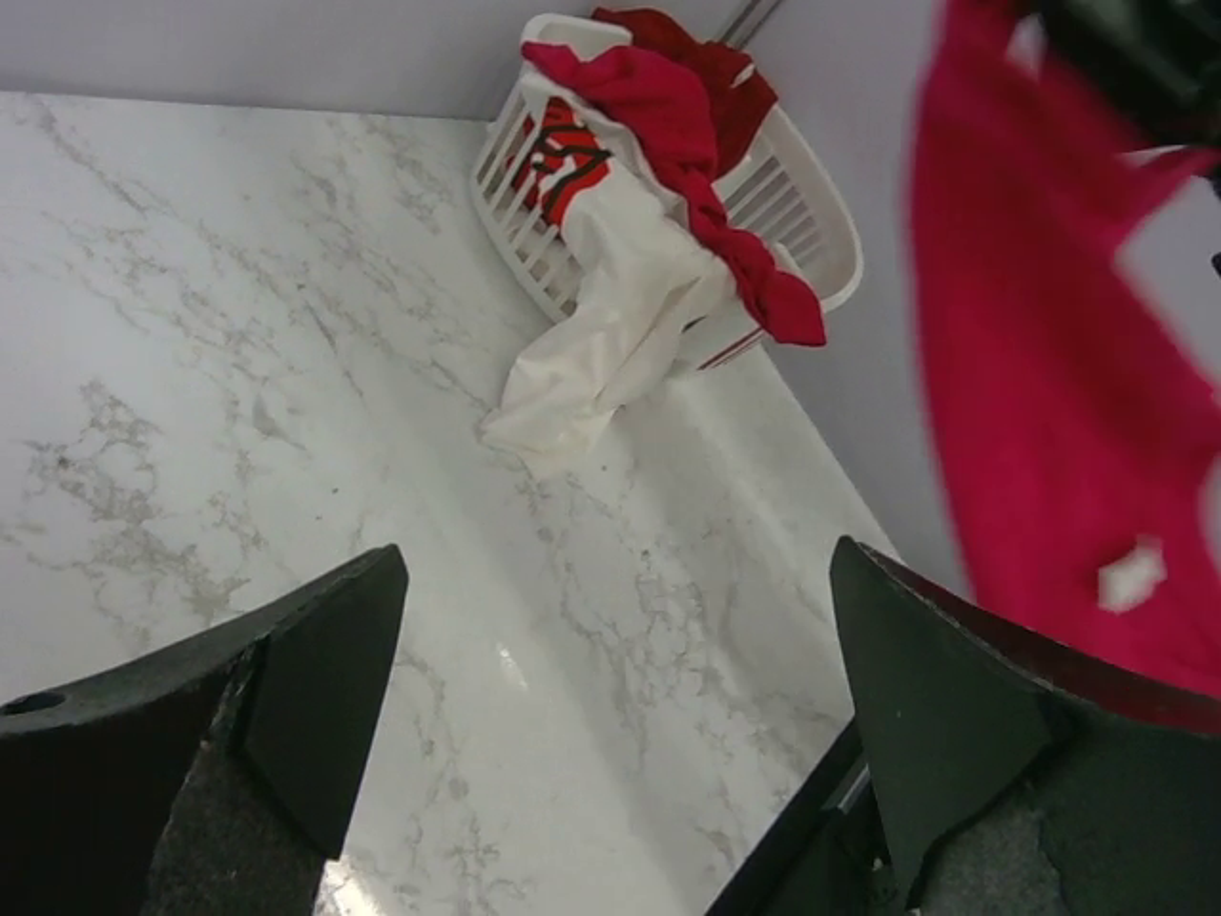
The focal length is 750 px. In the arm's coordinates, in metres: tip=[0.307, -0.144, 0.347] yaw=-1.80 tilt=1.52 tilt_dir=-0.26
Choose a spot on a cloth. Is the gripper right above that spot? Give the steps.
Cloth: pixel (1075, 420)
Going straight down, the gripper lands at: (252, 822)
Gap right in the image ≈ 0.258 m
Gap up in the image ≈ 0.149 m
Image right, in the arm's axes = (cos(yaw), sin(yaw)) = (cos(-1.80), sin(-1.80)) = (-0.227, -0.974)
Image up, in the arm's axes = (-sin(yaw), cos(yaw)) = (0.974, -0.227)
Move = gap right × image right + gap up × image up = 0.258 × (-0.227, -0.974) + 0.149 × (0.974, -0.227) = (0.087, -0.285) m
Target = tip + move = (0.307, -0.144) + (0.087, -0.285) = (0.394, -0.429) m
Length of the move = √(0.087² + (-0.285)²) = 0.298 m
Lined up (within 0.02 m)? 0.298 ≥ 0.02, so no
